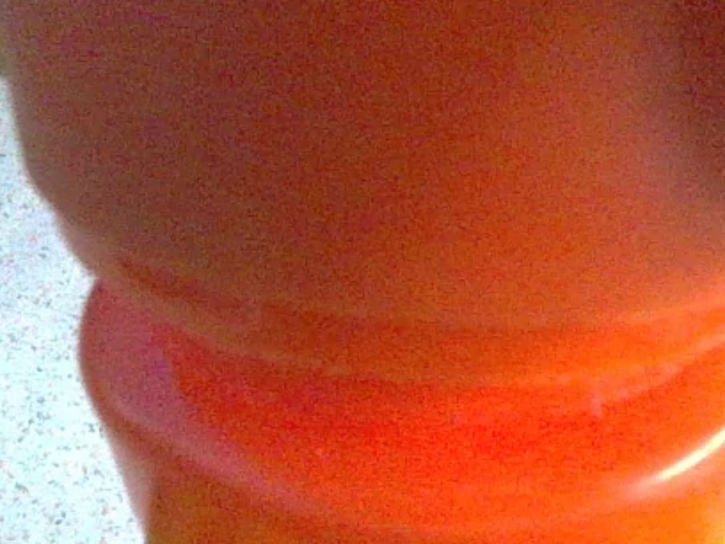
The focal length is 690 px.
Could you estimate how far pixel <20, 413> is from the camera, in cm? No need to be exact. 35 cm
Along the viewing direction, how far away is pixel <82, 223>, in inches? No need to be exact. 2 in
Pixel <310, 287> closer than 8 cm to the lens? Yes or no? Yes
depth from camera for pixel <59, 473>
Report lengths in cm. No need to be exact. 33 cm
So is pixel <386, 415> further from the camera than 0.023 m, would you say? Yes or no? Yes
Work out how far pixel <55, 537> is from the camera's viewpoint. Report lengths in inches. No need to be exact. 12 in
